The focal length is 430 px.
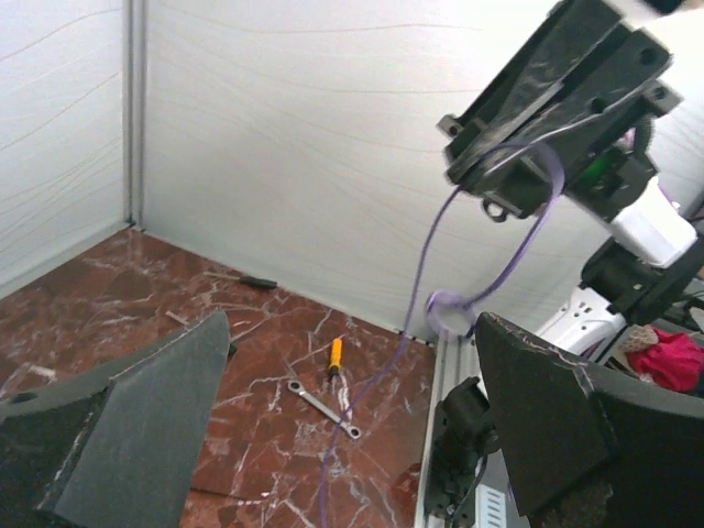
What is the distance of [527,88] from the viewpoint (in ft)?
0.632

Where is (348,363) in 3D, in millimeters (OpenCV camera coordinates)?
(-9, 173, 757)

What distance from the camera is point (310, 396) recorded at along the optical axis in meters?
0.671

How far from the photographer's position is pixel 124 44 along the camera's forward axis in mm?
758

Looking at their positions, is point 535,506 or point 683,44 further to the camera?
point 683,44

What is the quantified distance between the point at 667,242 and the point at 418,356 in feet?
1.573

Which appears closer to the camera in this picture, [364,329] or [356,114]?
[356,114]

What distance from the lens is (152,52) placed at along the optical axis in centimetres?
78.2

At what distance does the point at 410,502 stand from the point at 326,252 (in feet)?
1.580

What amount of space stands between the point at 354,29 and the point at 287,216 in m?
0.362

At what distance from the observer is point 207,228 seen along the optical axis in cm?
93.5

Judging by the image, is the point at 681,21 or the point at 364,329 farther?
the point at 364,329

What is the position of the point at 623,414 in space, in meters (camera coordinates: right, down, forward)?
(0.042, 0.023, 0.067)

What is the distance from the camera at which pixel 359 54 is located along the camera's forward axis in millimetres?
692

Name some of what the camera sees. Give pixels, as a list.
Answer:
- thin purple wire [420,265]

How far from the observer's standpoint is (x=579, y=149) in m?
0.220

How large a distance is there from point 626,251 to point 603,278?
0.042 metres

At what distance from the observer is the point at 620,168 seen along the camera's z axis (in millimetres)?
307
